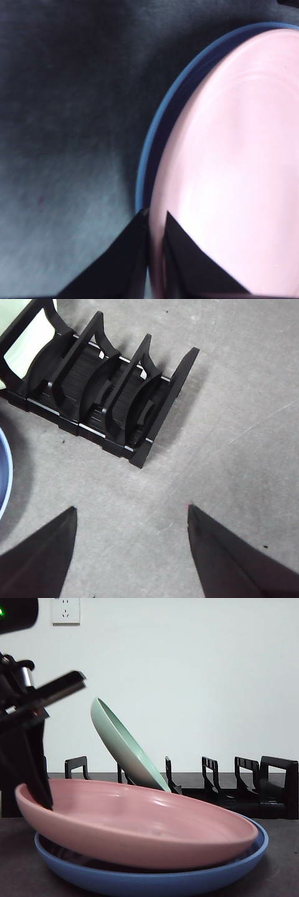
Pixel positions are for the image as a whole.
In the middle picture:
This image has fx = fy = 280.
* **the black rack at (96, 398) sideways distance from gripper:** Left 4.2 cm
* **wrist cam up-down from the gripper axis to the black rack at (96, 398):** Up 0.7 cm
